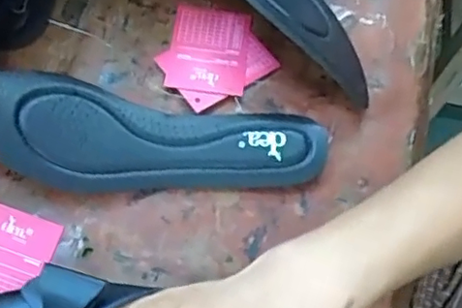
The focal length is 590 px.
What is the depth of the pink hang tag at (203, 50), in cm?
42.9
